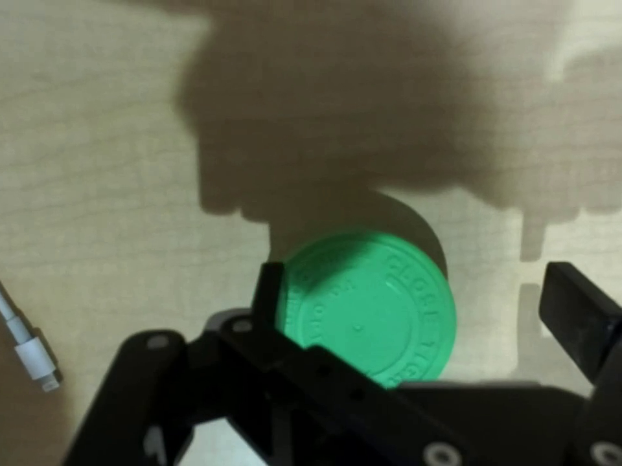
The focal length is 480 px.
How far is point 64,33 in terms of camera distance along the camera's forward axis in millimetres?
172

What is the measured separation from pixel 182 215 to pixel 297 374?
0.109 meters

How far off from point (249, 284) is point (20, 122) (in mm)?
102

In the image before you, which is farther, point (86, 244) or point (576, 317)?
point (86, 244)

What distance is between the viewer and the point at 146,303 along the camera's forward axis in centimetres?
18.9

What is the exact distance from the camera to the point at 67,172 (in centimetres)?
18.0

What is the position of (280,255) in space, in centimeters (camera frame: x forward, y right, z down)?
(18.5, -1.2, 0.9)

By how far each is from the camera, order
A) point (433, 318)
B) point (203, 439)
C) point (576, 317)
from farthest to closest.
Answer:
point (203, 439)
point (433, 318)
point (576, 317)

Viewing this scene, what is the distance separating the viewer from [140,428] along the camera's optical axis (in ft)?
0.273

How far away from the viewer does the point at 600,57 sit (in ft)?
0.557

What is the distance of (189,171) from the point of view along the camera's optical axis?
0.180 meters

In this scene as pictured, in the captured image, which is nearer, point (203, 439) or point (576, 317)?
point (576, 317)

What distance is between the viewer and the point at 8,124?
0.177 metres

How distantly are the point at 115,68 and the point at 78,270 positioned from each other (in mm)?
78

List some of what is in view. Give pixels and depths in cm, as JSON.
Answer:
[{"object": "lid", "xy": [372, 311], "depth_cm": 16.6}]

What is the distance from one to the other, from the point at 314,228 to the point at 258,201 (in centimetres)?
2.4

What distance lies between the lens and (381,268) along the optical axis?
16.4 centimetres

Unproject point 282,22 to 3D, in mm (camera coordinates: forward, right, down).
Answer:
(170, -10, -75)
